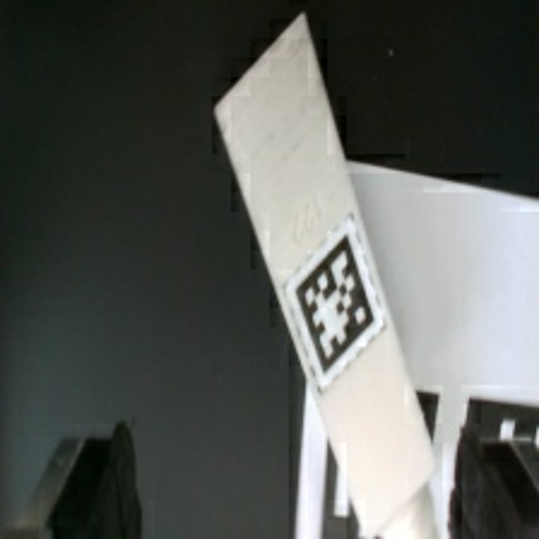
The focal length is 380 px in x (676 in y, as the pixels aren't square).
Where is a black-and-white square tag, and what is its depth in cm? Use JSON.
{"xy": [335, 306], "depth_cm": 12.5}
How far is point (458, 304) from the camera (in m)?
0.162
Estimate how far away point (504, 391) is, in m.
0.171
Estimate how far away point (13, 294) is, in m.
0.142
